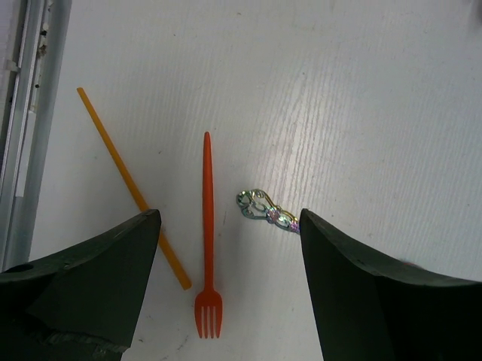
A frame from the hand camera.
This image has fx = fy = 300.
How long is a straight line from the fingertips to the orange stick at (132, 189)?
Roughly 12.9 centimeters.
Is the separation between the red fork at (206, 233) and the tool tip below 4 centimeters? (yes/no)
No.
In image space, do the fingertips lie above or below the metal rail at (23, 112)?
Below.
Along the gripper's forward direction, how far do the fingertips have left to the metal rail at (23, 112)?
Roughly 11.7 centimeters.
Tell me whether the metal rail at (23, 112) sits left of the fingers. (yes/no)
Yes.
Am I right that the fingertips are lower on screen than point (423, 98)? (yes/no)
Yes.
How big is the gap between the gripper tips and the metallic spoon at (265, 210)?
Roughly 10.5 centimeters.
